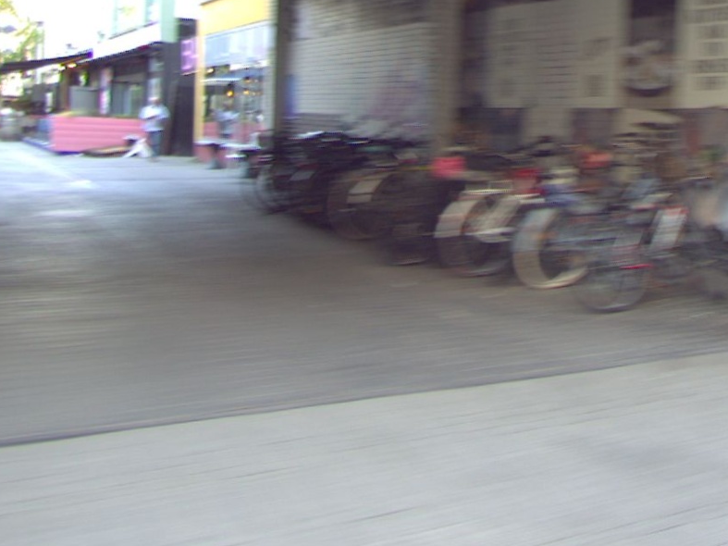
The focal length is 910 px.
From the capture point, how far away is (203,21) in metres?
24.1

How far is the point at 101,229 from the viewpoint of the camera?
9.97 meters

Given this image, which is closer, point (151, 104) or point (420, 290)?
point (420, 290)

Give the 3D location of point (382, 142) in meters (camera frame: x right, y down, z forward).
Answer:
(0.25, -1.61, 11.72)

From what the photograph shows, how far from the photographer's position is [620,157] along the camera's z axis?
9.00 m

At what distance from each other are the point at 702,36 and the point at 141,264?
5294mm

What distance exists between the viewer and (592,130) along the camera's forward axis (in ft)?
30.7

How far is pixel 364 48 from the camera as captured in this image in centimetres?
1434

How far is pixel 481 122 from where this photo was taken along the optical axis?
11304 mm

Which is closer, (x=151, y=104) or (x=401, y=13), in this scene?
(x=401, y=13)

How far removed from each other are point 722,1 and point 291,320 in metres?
4.75

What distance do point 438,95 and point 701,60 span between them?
459 centimetres

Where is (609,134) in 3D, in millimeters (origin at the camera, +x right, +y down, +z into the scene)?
(2533, -1366, 9129)

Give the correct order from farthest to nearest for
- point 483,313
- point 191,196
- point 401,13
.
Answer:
point 191,196
point 401,13
point 483,313

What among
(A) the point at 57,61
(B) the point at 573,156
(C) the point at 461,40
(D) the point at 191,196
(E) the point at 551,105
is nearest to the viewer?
(B) the point at 573,156

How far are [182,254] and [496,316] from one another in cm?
346

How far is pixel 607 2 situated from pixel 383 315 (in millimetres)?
4719

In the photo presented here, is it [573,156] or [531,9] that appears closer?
[573,156]

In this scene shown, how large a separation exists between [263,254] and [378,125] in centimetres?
595

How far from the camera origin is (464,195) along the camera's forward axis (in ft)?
25.1

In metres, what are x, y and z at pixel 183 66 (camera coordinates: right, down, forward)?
(-5.30, -5.90, 27.30)

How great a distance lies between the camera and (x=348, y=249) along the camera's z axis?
29.7 feet

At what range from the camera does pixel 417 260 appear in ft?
26.0
